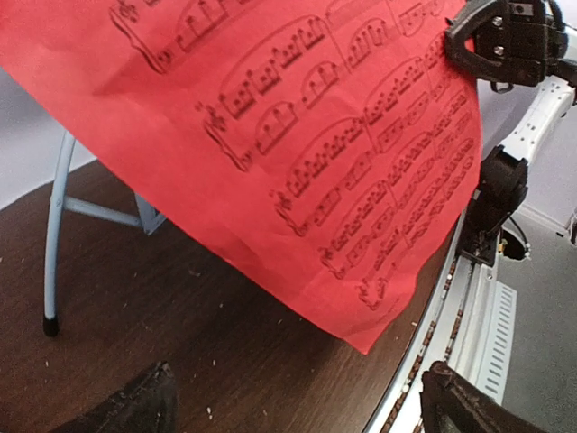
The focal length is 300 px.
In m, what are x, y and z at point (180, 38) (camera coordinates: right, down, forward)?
(-0.035, -0.056, 0.075)

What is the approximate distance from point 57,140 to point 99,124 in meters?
0.64

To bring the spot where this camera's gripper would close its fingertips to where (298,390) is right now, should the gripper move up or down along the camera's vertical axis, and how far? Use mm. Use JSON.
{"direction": "down", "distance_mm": 104}

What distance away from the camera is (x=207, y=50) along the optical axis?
81 millimetres

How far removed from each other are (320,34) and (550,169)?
2.279 feet

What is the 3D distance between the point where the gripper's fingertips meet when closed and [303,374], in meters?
0.20

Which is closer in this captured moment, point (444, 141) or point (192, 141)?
point (192, 141)

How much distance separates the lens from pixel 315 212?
13.3 cm

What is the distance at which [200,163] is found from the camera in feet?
0.31

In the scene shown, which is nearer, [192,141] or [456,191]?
[192,141]

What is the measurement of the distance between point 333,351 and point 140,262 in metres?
0.27

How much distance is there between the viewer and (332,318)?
0.569 feet

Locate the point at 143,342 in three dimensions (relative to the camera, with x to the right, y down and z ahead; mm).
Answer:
(-163, 124, 279)

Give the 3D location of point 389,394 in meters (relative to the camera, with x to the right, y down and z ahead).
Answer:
(0.092, 0.168, 0.261)

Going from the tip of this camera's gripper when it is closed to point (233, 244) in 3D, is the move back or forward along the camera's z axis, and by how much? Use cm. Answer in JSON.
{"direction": "forward", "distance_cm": 2.0}

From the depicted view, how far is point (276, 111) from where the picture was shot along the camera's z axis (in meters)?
0.10

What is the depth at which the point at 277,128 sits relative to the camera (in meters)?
0.11

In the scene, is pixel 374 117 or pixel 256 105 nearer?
pixel 256 105

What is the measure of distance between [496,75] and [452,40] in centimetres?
5.7

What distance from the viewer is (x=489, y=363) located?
283 mm

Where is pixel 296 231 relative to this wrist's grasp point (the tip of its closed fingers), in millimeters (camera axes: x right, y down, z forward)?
(-1, -50, 37)

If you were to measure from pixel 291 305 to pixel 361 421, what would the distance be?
17.7 centimetres

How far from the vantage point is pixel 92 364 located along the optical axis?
245 millimetres

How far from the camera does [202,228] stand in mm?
103

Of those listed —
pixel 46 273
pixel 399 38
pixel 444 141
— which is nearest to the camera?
pixel 399 38

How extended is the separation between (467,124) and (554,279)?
1.424 ft

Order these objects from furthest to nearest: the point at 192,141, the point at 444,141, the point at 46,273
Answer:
the point at 46,273
the point at 444,141
the point at 192,141
